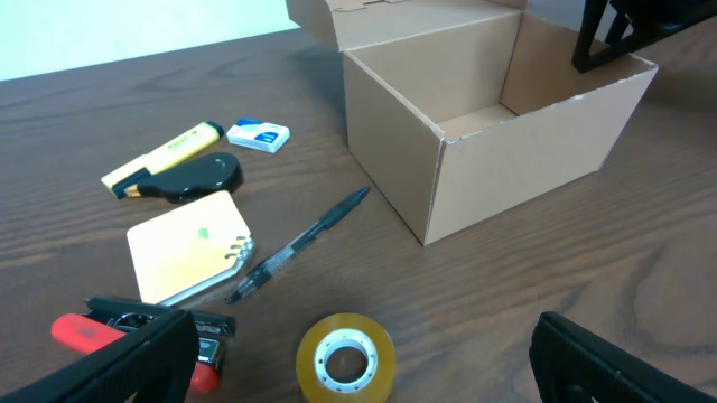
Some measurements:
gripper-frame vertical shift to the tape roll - 90 mm down
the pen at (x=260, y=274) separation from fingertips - 174 mm
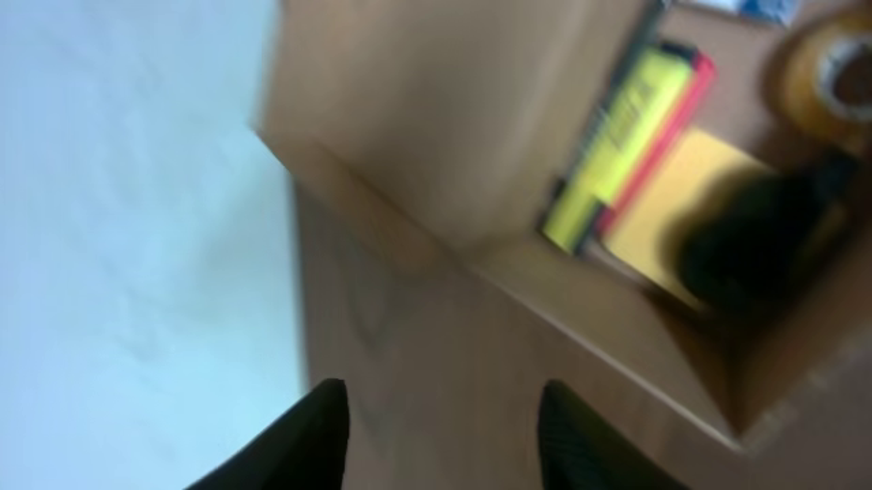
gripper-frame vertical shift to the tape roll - 55 mm up
